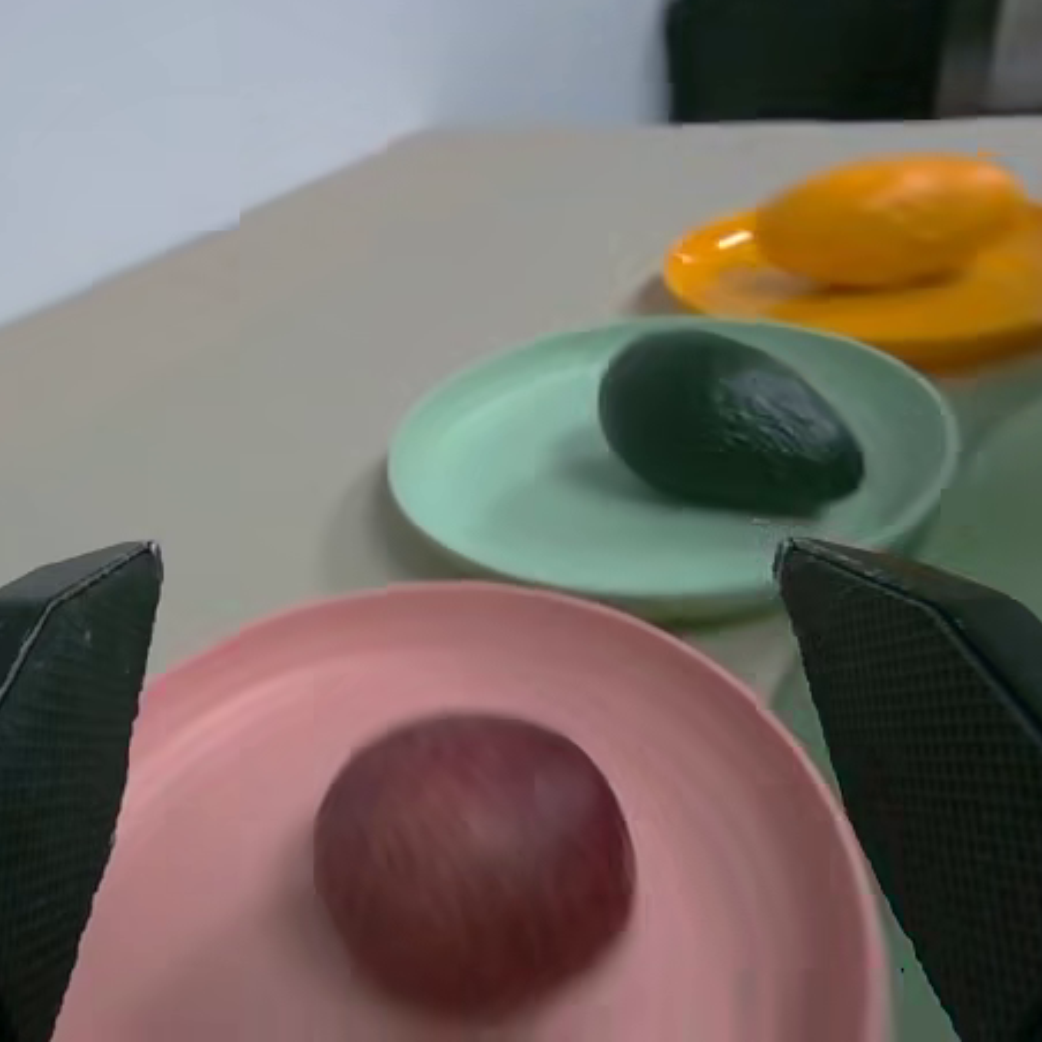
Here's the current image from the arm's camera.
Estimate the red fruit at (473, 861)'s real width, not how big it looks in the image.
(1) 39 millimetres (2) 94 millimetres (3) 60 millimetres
(3)
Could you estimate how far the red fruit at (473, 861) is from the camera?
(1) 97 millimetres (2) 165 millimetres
(2)
